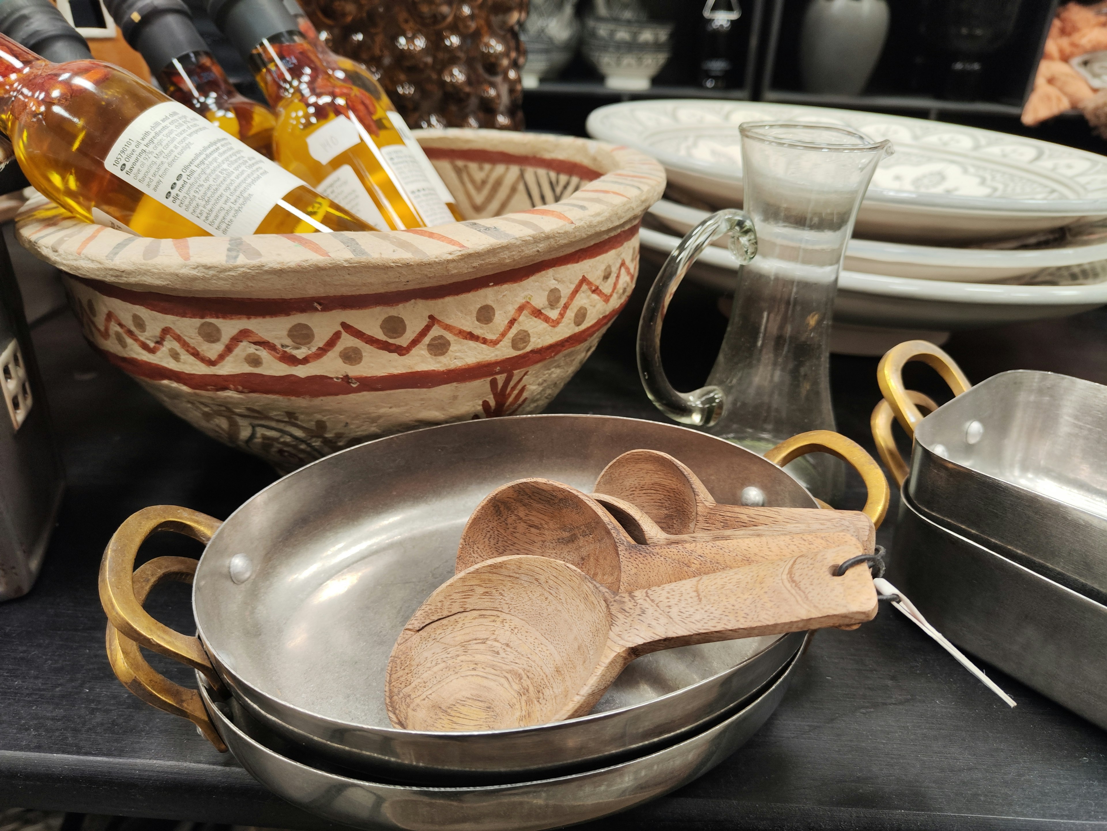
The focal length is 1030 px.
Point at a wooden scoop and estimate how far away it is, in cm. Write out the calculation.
Position in the image: (588, 632)
Endpoints: (389, 671), (870, 578)
Size in pixels = √((870 - 389)² + (671 - 578)²) = 490 px
Actual size ≈ 16.5 cm
Distance from the camera = focal length × actual size / size in pixels = 1030 × 16.5 / 490 = 34.7 cm
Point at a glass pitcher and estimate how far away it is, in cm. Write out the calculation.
Position in the image: (771, 293)
Endpoints: (754, 495), (807, 126)
Size in pixels = √((807 - 754)² + (495 - 126)²) = 373 px
Actual size ≈ 17.6 cm
Distance from the camera = focal length × actual size / size in pixels = 1030 × 17.6 / 373 = 48.6 cm
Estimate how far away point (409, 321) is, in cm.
41.7
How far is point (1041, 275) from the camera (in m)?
0.57
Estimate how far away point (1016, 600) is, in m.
0.38
